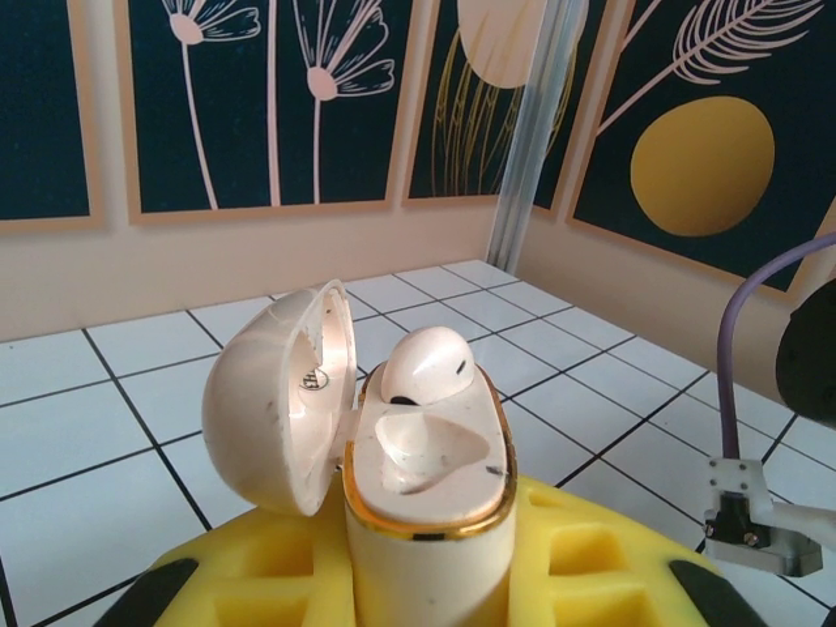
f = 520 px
[request] Hit the hinged lid from its right side, as seen in the image: would it move toward the picture's middle?
[A] no
[B] yes
[reply] A
[request] After rotating the frame by 180°, which direction from the seated earbud at pixel 431,366, right or left, would you look to find the hinged lid?
[A] left
[B] right
[reply] B
